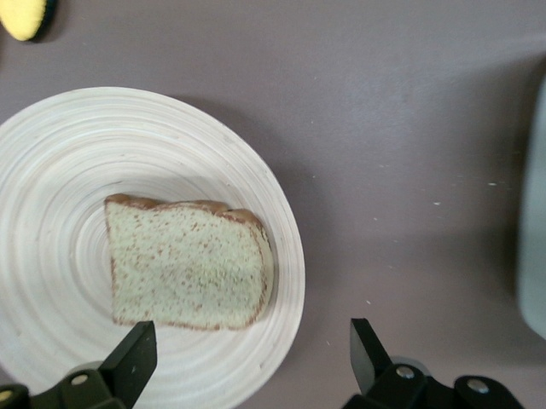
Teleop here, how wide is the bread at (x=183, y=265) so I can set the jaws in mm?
About 145 mm across.
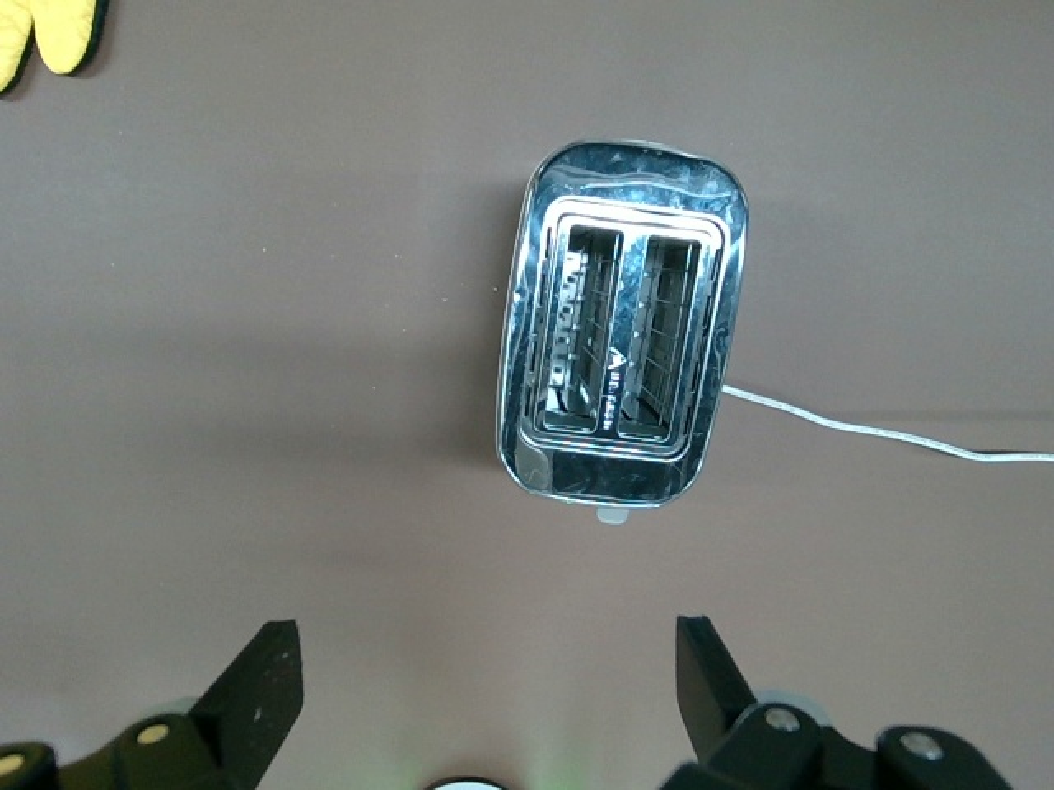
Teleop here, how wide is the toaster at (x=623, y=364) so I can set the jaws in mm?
About 155 mm across.
